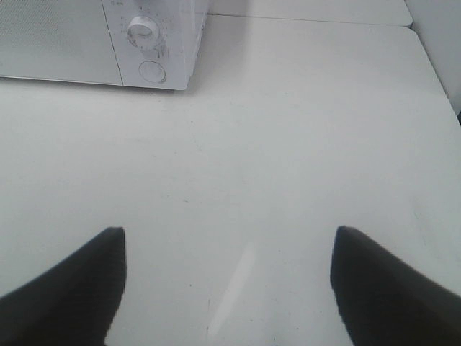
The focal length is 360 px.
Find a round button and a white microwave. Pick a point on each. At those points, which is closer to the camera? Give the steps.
Round button: at (151, 70), depth ~ 49.6 cm
White microwave: at (141, 43), depth ~ 44.5 cm
Depths: 44.5 < 49.6
Answer: white microwave
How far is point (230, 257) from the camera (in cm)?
37.6
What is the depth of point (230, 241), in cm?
38.8
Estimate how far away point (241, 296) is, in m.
0.351
